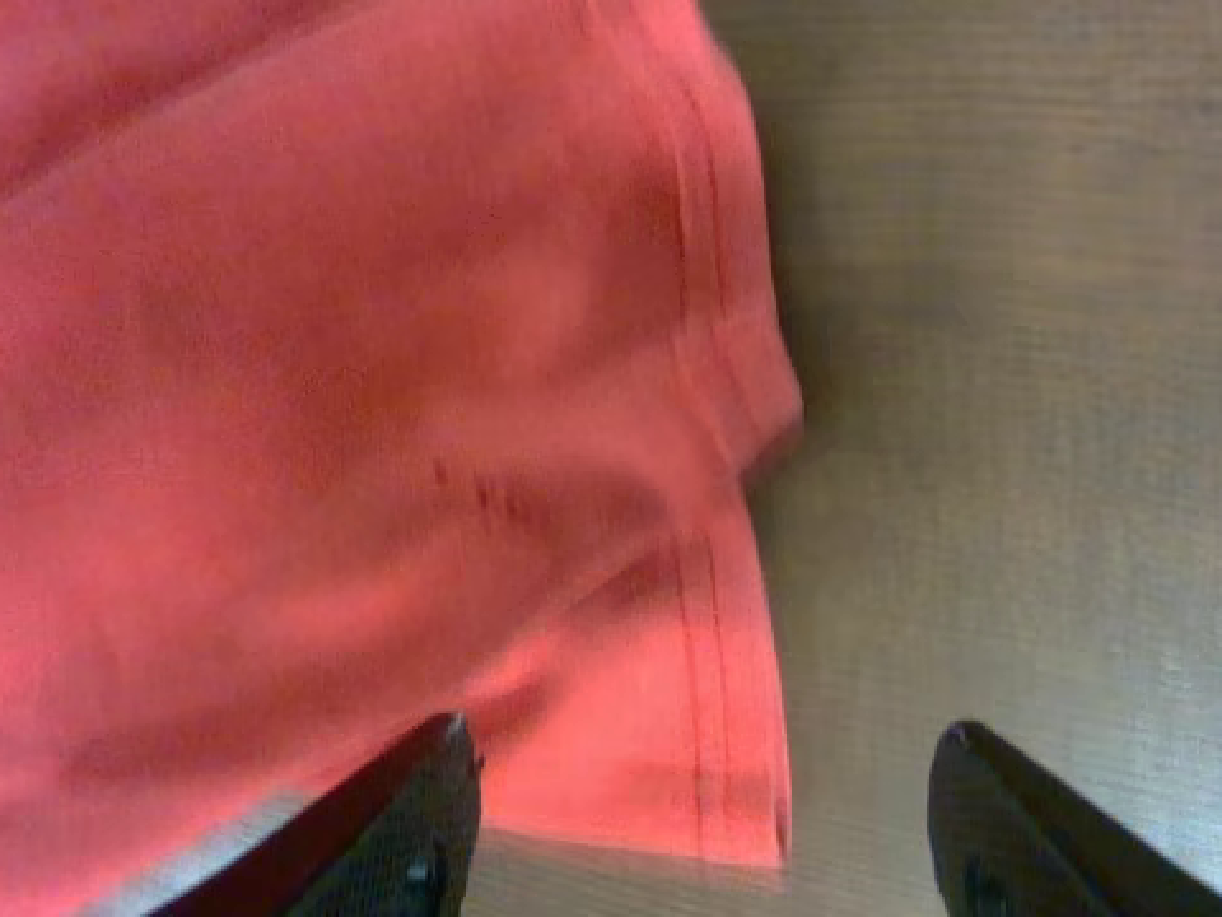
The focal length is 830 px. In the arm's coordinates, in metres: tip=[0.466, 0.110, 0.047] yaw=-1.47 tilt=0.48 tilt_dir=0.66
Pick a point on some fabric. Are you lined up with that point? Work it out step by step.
Fabric: at (344, 383)
Where the gripper would land: (784, 648)
Offset right in the image ≈ -0.089 m
Offset up in the image ≈ 0.047 m
Image right, in the arm's axes = (cos(yaw), sin(yaw)) = (cos(-1.47), sin(-1.47)) = (0.101, -0.995)
Image up, in the arm's axes = (-sin(yaw), cos(yaw)) = (0.995, 0.101)
Move = offset right × image right + offset up × image up = -0.089 × (0.101, -0.995) + 0.047 × (0.995, 0.101) = (0.038, 0.093) m
New position = tip + move = (0.466, 0.110) + (0.038, 0.093) = (0.504, 0.203) m
Distance to move = √(0.038² + 0.093²) = 0.100 m
Lined up (within 0.02 m)? 0.100 ≥ 0.02, so no
